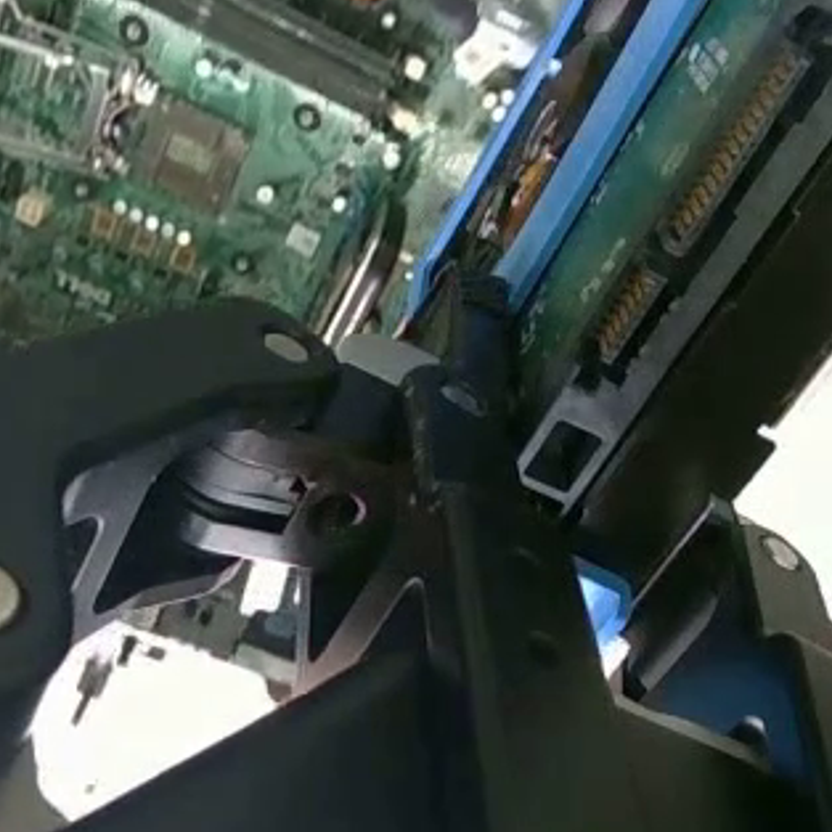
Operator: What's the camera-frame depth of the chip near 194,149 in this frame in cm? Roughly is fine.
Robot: Approximately 44 centimetres.
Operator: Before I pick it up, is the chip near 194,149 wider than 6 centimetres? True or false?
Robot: False.
